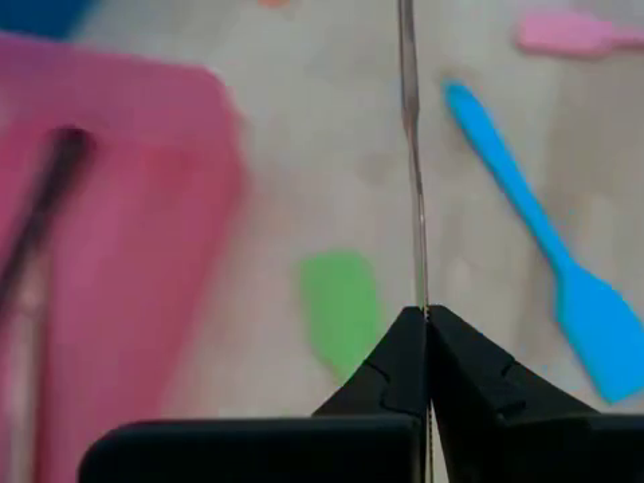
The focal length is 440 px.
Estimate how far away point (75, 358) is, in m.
0.23
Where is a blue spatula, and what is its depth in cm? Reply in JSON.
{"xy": [600, 324], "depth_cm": 23.0}
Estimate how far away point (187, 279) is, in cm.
24.3
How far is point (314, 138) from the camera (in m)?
0.28
